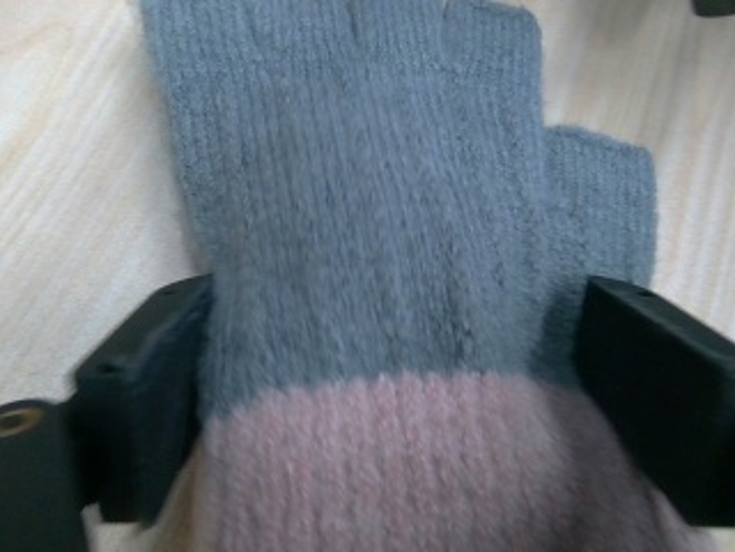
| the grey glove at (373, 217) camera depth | 3.5 in |
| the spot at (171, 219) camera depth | 4.4 in |
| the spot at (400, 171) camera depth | 3.6 in |
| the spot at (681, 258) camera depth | 5.2 in |
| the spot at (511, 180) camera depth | 3.9 in |
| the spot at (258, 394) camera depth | 3.0 in |
